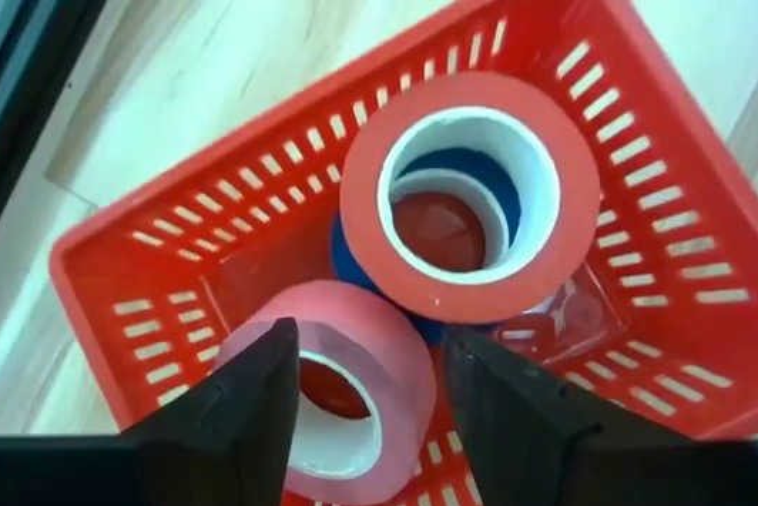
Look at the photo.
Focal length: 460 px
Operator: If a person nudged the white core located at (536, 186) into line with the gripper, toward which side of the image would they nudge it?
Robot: left
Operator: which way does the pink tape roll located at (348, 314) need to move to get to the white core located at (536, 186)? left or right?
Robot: right
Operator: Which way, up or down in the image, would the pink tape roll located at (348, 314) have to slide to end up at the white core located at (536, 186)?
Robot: up
